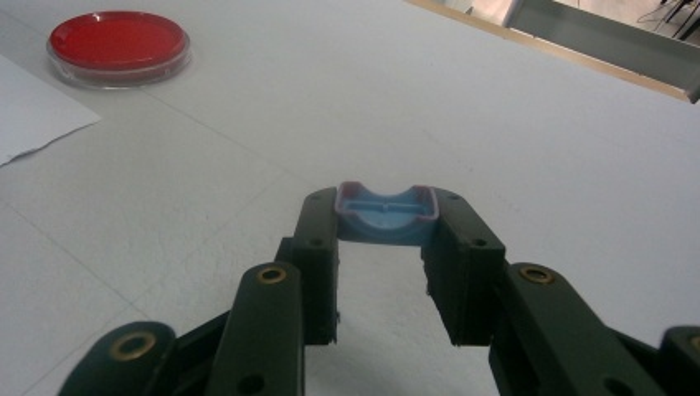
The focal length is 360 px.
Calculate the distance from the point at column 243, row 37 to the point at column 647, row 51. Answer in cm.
Roughly 156.1cm

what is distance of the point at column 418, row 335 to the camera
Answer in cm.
Roughly 13.9cm

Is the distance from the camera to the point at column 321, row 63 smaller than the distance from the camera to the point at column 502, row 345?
No

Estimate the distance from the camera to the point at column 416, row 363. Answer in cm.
Roughly 13.2cm

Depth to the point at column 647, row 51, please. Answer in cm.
Roughly 126.8cm

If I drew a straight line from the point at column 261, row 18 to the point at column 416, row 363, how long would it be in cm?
Roughly 29.5cm

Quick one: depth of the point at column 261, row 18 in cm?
Roughly 30.7cm

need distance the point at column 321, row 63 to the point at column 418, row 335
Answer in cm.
Roughly 20.9cm

